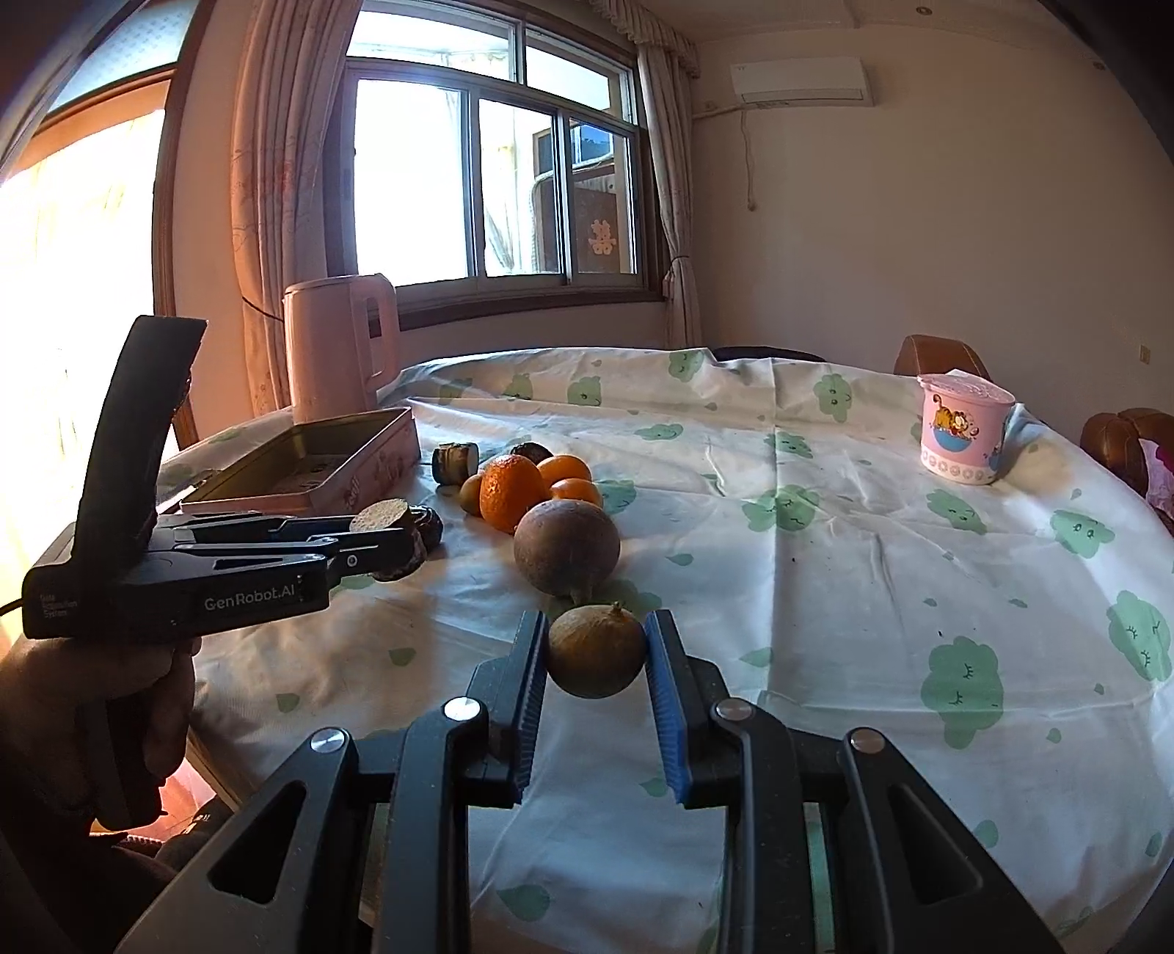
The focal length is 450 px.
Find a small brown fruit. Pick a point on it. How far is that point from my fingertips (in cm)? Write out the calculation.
Where the fingertips would meet: at (595, 630), depth ≈ 12.9 cm
Small brown fruit: at (596, 650), depth ≈ 10.1 cm
Ahead = object depth - fingertip depth = 10.1 - 12.9 = -2.8 cm
Right of the fingertips ≈ 0.0 cm
Down from the fingertips ≈ -0.3 cm
Total distance = sqrt(ahead^2 + right^2 + down^2) = sqrt((-2.8)^2 + 0.0^2 + (-0.3)^2) = 2.8 cm
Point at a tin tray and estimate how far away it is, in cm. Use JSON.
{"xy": [344, 478], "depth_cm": 26.5}
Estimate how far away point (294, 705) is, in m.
0.15
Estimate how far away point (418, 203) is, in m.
1.26
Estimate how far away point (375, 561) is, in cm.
17.8
